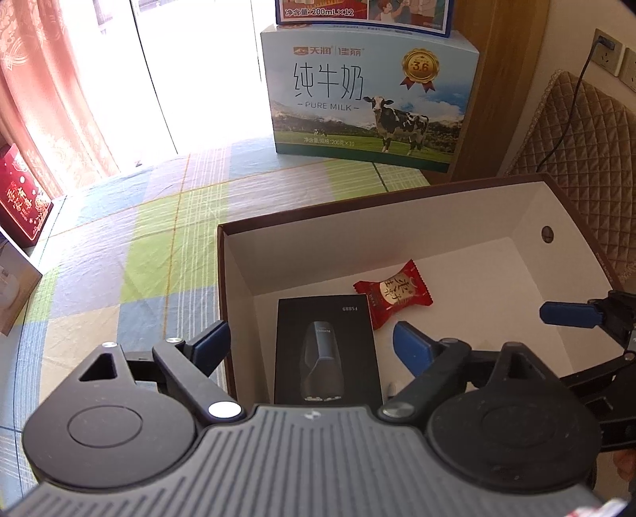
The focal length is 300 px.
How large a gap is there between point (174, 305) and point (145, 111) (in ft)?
4.584

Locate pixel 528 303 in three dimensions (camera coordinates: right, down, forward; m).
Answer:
(0.260, 0.060, 0.284)

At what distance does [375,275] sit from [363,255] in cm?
4.0

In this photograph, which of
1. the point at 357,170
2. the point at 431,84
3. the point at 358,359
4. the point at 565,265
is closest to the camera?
the point at 358,359

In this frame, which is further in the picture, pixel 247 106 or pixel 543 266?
pixel 247 106

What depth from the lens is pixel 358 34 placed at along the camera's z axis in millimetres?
278

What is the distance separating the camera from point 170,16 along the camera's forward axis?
92.2 cm

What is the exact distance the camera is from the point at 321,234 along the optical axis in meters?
0.249

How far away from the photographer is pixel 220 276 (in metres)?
0.193

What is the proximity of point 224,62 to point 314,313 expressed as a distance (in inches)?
57.17

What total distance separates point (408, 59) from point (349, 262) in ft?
0.841

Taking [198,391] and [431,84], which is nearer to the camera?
[198,391]

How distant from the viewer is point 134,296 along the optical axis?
0.317 metres

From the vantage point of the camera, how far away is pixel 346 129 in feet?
1.299

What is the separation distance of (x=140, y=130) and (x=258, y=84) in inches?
26.16

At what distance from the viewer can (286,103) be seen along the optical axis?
37.8 cm

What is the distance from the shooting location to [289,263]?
0.900 ft

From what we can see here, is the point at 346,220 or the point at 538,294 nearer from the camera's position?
the point at 346,220

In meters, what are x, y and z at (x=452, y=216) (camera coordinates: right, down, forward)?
(0.139, -0.036, 0.269)

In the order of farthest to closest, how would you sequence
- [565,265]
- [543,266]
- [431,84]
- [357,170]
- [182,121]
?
[182,121]
[357,170]
[431,84]
[543,266]
[565,265]

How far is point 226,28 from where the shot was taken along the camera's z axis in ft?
3.486

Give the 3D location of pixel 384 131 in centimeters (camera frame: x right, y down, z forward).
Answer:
(10.2, -17.0, 38.4)

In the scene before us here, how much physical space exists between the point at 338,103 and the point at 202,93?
4.184 feet
